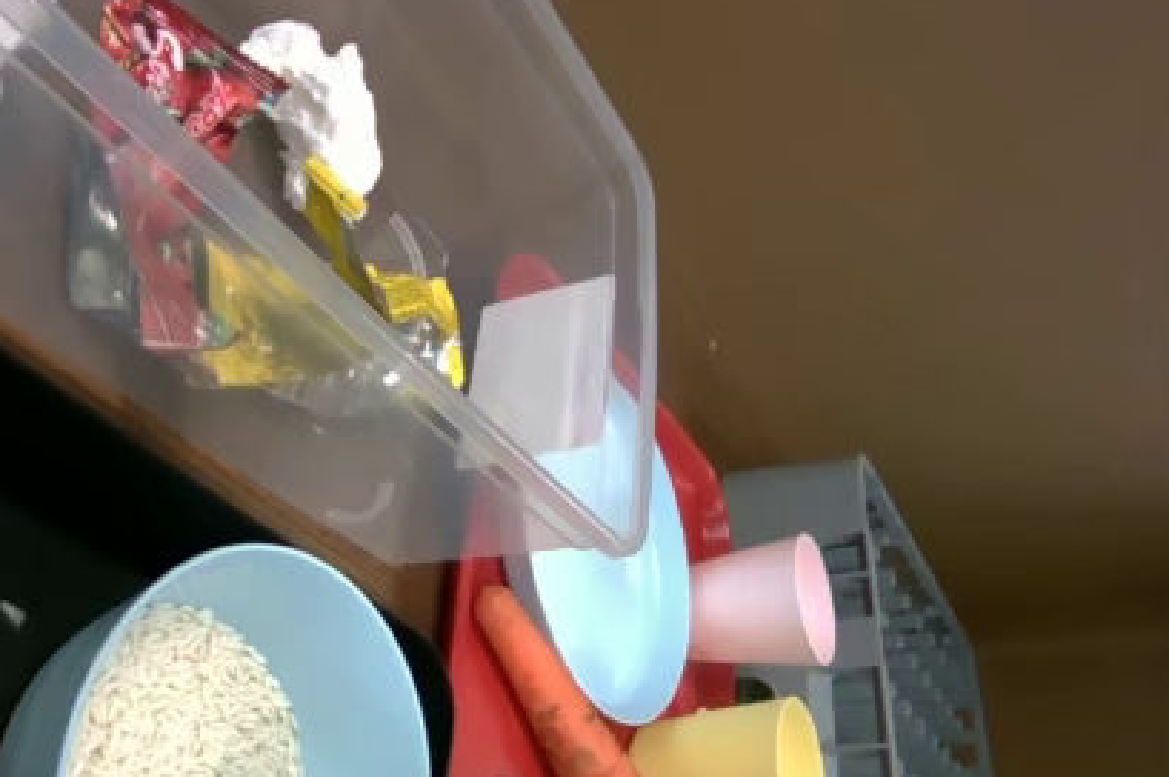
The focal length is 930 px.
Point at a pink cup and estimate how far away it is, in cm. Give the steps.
Location: (767, 624)
Edges: (693, 599), (830, 599)
Size in the image = 830 - 693 = 137 px
Real size ≈ 7.9 cm
Depth = focal length · real size / size in the image = 930 · 7.9 / 137 = 53.6 cm
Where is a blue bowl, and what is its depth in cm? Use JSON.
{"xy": [290, 604], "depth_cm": 25.8}
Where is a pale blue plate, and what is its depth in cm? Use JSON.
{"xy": [607, 604], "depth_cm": 48.9}
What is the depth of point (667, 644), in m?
0.517
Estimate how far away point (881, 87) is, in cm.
55.8
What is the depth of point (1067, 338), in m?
0.724
